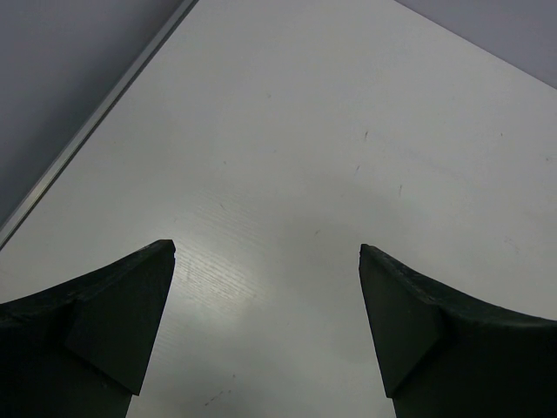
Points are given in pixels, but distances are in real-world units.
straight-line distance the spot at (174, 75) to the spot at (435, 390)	17.9 inches
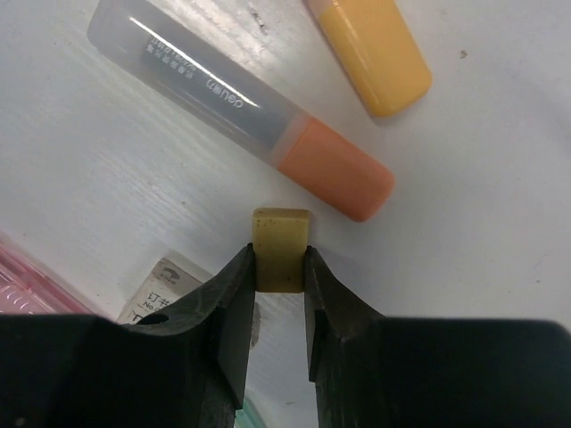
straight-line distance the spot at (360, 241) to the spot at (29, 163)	5.4 inches
